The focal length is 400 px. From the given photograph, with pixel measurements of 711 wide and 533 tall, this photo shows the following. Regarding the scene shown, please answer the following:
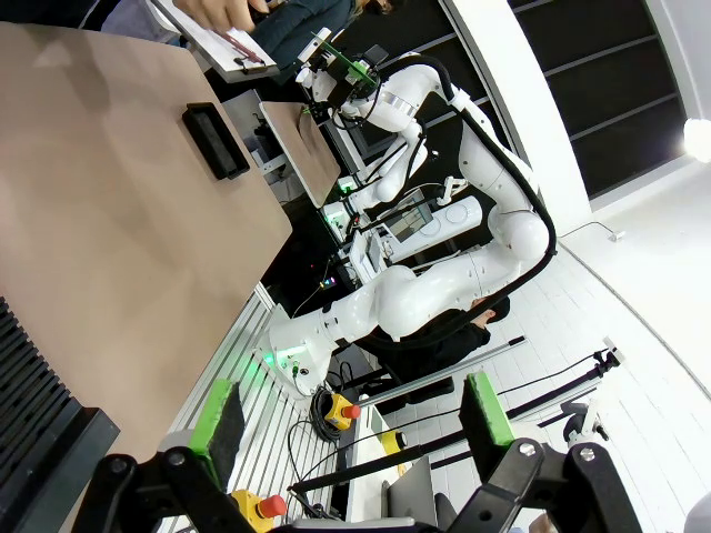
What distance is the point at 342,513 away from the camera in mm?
917

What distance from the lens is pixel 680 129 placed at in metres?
4.04

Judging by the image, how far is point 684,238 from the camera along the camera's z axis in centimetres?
309.2

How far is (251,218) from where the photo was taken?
2.850 ft

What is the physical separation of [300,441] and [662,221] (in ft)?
14.74

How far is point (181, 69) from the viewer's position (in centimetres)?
81.8

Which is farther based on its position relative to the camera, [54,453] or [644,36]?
[644,36]

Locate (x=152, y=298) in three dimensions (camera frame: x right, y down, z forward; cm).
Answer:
(-26.3, 3.3, 47.9)

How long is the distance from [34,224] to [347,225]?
5.941 ft

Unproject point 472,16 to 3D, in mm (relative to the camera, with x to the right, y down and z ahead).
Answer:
(1286, -2803, 3649)

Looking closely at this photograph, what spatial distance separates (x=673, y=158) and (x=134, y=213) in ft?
20.60

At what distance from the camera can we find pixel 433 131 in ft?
14.73

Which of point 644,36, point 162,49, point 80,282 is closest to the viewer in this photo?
point 80,282

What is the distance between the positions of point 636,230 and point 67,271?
480.0 centimetres

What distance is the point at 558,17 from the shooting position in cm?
359.0

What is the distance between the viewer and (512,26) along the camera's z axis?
3.66m

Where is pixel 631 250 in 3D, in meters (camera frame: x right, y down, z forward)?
(2.868, -0.230, 3.489)

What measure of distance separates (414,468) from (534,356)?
8.189ft

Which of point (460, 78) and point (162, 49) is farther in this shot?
point (460, 78)

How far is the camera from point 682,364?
212.5 cm

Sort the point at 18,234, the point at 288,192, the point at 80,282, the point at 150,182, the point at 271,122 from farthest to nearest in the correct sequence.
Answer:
1. the point at 288,192
2. the point at 271,122
3. the point at 150,182
4. the point at 80,282
5. the point at 18,234

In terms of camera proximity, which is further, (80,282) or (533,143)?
(533,143)

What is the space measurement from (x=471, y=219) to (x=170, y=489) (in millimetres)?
1106
